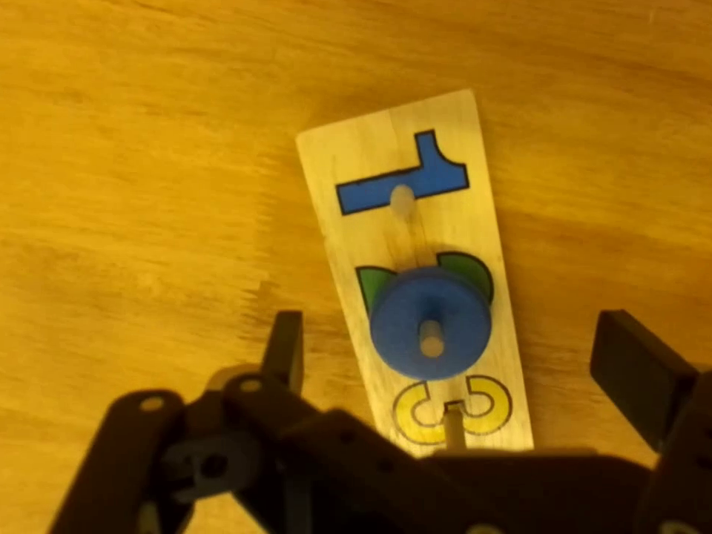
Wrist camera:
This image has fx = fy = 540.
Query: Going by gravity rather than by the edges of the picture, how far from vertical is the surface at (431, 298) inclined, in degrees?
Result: 87
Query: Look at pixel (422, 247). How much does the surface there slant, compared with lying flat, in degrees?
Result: 2
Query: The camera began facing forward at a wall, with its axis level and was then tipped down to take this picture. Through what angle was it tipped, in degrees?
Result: 69
